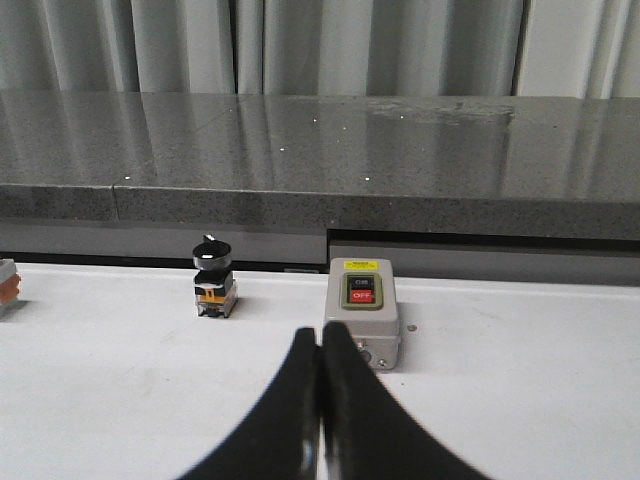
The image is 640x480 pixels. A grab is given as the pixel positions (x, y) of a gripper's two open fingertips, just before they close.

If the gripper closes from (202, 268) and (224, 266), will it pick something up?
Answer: No

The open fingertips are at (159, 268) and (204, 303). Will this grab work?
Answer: No

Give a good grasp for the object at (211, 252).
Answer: [[184, 275], [241, 269]]

